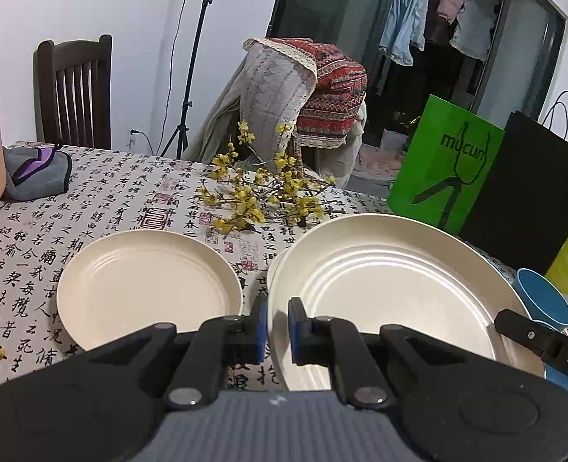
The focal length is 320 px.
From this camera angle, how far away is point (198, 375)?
66 millimetres

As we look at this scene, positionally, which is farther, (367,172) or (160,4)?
(367,172)

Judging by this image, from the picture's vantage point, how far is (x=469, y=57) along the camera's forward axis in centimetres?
250.1

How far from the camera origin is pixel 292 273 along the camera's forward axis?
7.30 inches

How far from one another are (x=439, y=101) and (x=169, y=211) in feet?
1.80

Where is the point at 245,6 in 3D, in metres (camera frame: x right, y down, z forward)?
(-0.212, -1.243, 1.426)

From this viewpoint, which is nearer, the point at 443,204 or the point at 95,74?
the point at 443,204

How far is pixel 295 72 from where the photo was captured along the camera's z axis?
0.94 meters

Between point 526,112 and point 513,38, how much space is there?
2.227 feet

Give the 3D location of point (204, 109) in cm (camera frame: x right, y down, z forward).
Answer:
(-45.0, -68.4, 166.5)

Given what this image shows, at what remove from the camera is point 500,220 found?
0.61 metres

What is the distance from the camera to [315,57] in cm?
95.1

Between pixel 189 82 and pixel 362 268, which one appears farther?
pixel 189 82

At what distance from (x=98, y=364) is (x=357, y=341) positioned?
0.232 feet

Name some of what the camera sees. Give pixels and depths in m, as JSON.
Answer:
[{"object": "calligraphy-printed tablecloth", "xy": [120, 198], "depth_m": 0.470}, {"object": "large round cream plate", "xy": [388, 283], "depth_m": 0.218}]

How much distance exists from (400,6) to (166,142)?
7.093 ft

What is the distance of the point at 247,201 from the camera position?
45.8cm

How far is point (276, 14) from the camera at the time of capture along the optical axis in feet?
5.15
